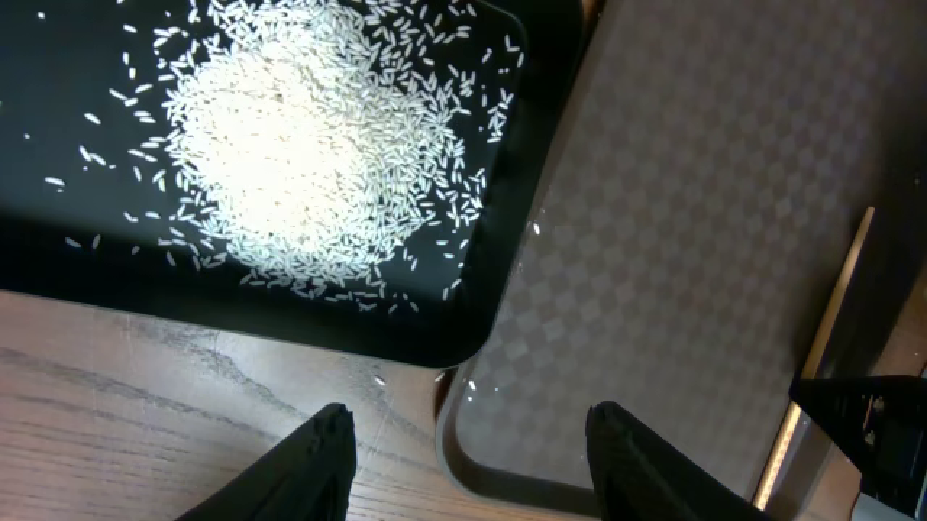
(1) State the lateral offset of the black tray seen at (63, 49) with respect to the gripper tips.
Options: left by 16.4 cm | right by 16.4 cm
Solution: left by 16.4 cm
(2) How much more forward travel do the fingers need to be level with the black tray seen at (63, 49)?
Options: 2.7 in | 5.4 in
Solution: 5.4 in
